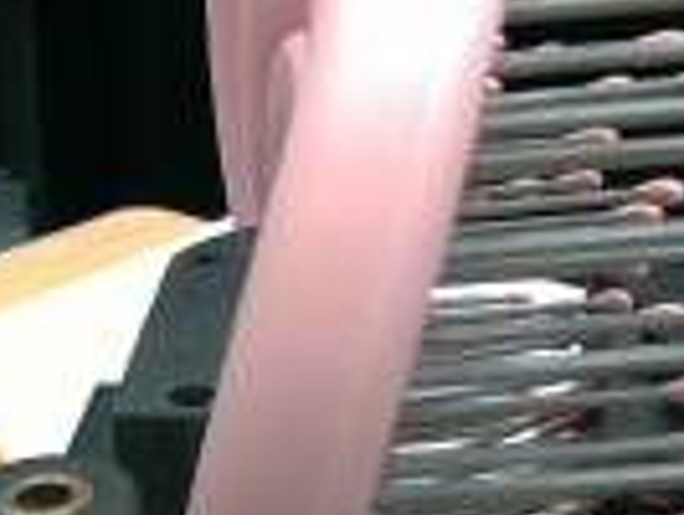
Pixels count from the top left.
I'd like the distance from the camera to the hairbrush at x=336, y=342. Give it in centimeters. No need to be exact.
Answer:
It's roughly 6 cm from the lens.
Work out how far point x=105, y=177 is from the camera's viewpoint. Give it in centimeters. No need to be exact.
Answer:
Close to 159 cm.
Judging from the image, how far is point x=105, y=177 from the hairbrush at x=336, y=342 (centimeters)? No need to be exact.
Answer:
Best guess: 157 cm.
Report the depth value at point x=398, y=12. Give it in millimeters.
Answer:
Somewhere near 63 mm.
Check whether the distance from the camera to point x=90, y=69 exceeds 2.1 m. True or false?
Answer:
False
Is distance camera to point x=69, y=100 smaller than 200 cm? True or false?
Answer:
True
